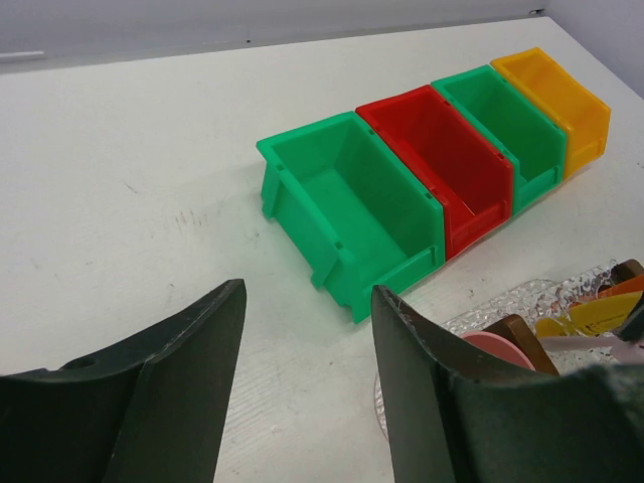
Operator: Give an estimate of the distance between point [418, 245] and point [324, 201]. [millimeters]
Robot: About 112mm, straight-line.
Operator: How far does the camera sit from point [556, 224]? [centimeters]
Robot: The camera is 51.4cm from point [556, 224].
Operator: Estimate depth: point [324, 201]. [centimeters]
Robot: I'd say 43.9cm.
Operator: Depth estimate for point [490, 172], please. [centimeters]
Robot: It's about 44.1cm away.
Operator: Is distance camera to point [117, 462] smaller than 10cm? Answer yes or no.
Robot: yes
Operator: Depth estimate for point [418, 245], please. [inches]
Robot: I'd say 16.0in.
